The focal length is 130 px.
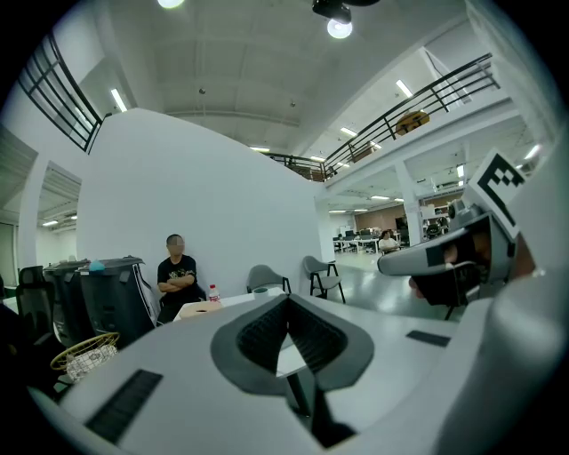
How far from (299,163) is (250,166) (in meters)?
3.064

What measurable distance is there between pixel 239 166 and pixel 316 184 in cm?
315.8

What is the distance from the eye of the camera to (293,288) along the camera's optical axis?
1.888 metres

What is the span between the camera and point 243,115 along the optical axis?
4317 mm

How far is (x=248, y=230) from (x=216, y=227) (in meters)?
0.409

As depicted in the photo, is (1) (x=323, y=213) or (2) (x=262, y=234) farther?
(1) (x=323, y=213)

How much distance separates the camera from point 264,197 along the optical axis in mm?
1876

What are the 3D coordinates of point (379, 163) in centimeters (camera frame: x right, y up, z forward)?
(220.1, 152.5, 257.4)

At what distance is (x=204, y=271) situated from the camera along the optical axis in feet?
4.707

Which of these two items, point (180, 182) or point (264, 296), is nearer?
point (264, 296)

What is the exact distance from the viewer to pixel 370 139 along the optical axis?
3.184m

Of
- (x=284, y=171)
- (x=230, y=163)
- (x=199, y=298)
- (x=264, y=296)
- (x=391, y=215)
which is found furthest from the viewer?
(x=391, y=215)

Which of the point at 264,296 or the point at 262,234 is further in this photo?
the point at 262,234

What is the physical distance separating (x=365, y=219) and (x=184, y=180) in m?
8.267

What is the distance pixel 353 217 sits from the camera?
7.224 meters

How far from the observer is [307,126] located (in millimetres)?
4880

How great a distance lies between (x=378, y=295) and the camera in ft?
6.165

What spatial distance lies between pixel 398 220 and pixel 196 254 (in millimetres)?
8770

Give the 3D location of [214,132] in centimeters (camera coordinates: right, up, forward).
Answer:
(-107.4, 146.4, 166.1)

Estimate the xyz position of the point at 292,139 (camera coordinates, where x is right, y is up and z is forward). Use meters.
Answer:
(0.406, 4.512, 6.036)

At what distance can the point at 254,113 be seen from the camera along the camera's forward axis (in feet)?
14.438

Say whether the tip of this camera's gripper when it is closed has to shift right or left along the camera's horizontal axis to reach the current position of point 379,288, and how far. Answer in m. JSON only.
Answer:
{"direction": "right", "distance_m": 1.803}

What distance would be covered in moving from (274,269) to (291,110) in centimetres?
605.5

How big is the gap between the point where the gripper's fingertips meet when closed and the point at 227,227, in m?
1.674

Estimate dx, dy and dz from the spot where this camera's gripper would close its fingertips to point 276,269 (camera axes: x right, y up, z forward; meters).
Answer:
(-0.131, -0.527, 1.705)

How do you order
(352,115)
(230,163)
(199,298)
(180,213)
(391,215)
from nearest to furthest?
1. (199,298)
2. (180,213)
3. (230,163)
4. (352,115)
5. (391,215)

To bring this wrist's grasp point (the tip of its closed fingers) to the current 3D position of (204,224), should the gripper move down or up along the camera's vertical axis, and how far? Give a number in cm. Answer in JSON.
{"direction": "up", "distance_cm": 10.0}
